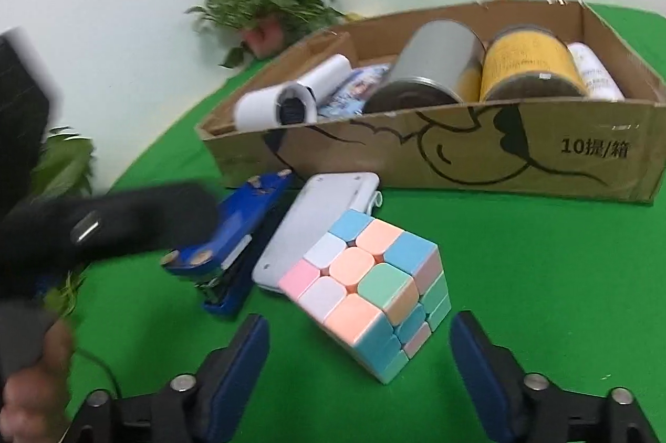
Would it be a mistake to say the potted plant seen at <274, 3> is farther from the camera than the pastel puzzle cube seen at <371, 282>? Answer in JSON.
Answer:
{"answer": "no"}
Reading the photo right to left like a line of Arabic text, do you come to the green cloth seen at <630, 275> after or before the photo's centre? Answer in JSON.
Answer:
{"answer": "before"}
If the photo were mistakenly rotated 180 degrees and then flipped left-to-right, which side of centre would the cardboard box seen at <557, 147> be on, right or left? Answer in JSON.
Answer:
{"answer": "right"}
